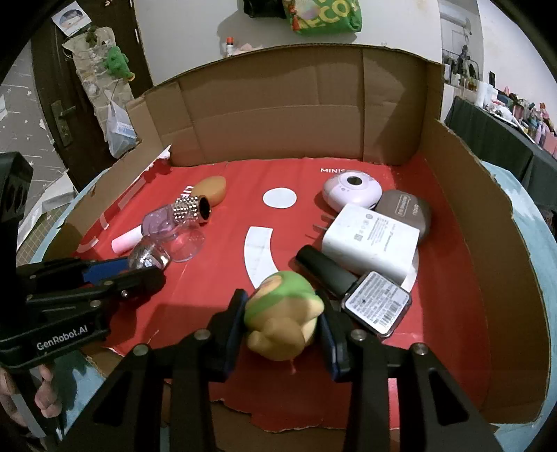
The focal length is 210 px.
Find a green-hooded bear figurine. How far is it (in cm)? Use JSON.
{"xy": [283, 311], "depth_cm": 9.0}
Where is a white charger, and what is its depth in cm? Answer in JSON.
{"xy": [364, 240], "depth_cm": 12.3}
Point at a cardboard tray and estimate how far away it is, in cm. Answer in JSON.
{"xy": [362, 102], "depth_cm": 17.4}
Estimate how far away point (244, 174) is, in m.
0.236
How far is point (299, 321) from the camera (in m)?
0.090
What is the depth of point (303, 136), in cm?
22.2
